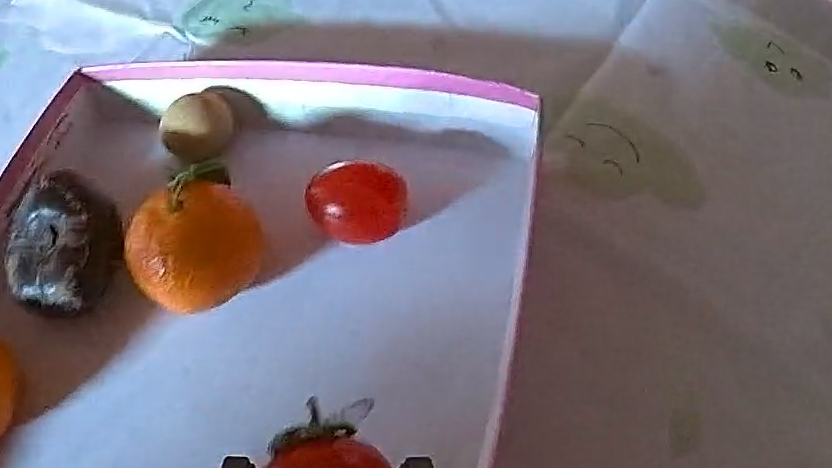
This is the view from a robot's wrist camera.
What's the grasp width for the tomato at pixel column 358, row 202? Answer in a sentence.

The tomato at pixel column 358, row 202 is roughly 3.1 cm across.

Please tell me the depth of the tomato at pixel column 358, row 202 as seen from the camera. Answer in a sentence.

Relative to the camera, the tomato at pixel column 358, row 202 sits at a depth of 18.4 cm.

